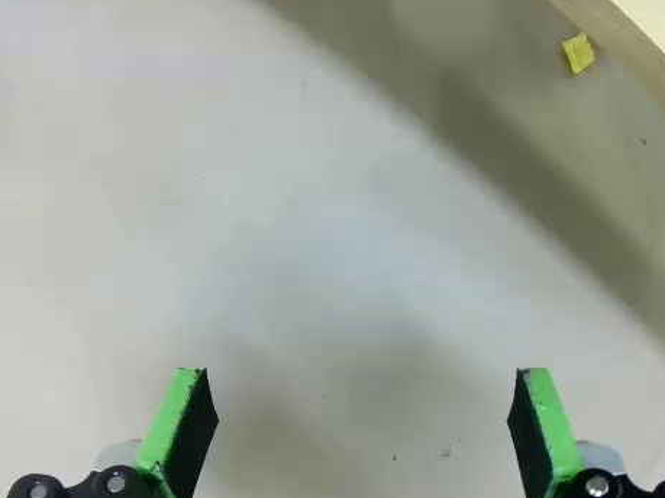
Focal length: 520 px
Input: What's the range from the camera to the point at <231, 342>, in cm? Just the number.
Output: 23.7
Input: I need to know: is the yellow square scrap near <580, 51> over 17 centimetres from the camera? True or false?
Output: true
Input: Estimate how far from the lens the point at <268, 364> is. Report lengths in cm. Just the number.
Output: 23.8
